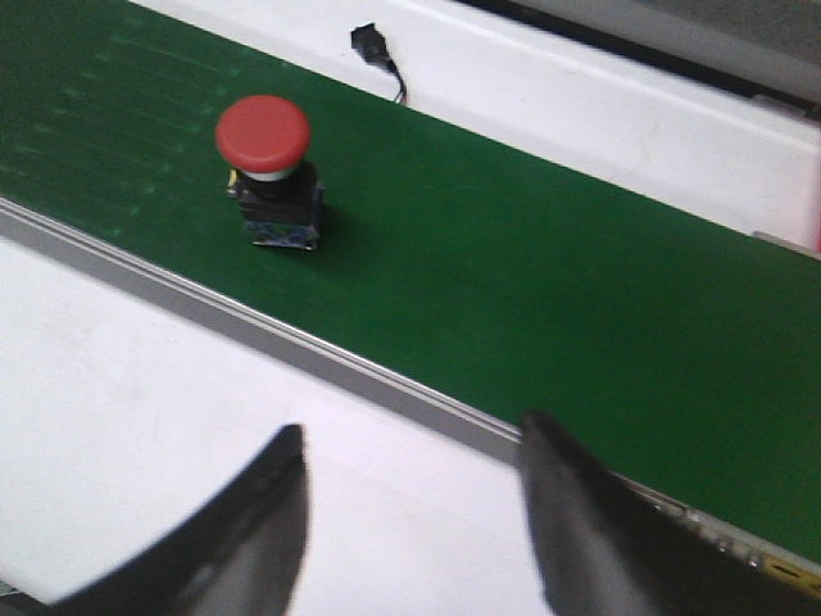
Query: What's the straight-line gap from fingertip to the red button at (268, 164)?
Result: Approximately 161 millimeters.
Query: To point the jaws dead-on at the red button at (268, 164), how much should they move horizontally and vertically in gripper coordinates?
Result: Left: 57 millimeters / up: 32 millimeters.
